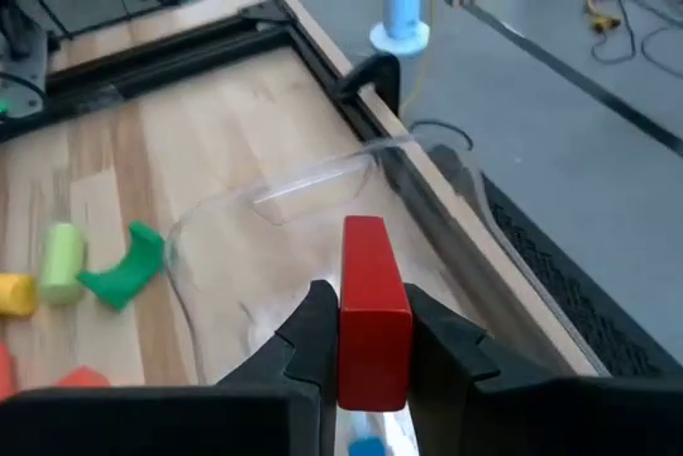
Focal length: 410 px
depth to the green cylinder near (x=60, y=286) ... 29.8 centimeters.
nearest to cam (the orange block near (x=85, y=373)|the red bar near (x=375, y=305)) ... The red bar.
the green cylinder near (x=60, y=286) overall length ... 6.5 centimeters.
